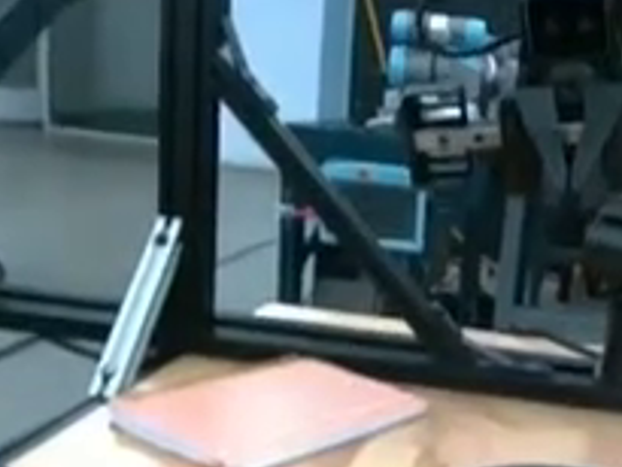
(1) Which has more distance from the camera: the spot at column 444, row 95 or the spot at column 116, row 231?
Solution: The spot at column 116, row 231 is further away.
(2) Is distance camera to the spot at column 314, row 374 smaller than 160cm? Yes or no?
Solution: yes
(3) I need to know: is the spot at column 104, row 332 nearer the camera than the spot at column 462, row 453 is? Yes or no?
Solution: no
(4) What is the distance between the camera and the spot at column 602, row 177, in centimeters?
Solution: About 48.7cm.
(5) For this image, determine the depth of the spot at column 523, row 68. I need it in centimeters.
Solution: About 52.7cm.
